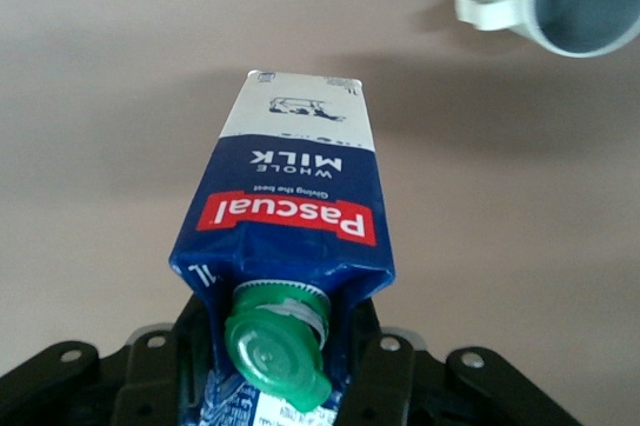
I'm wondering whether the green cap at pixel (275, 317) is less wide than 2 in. Yes
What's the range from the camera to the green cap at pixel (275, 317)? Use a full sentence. The green cap at pixel (275, 317) is at a depth of 12.8 cm.
